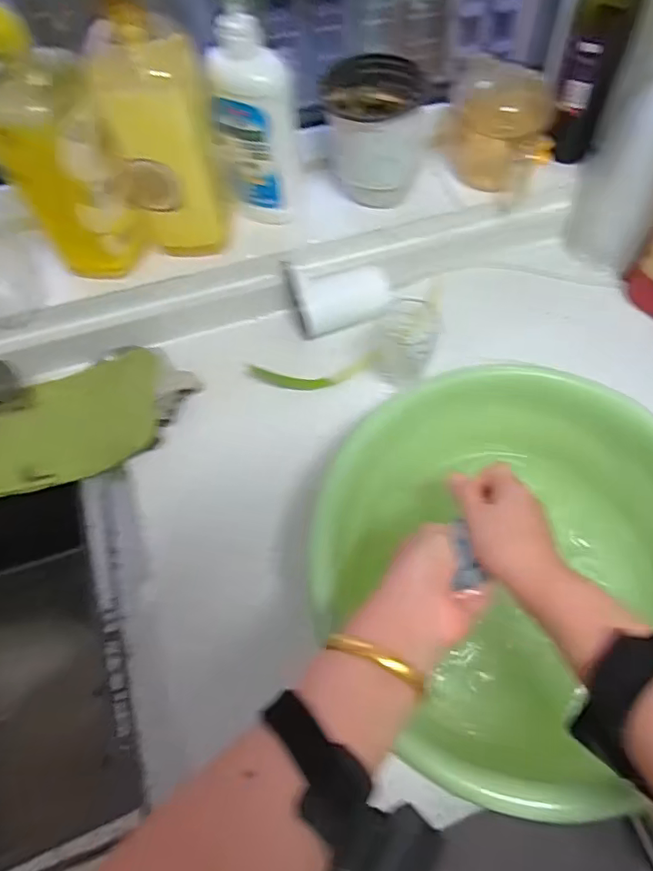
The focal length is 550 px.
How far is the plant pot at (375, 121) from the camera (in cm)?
66.5
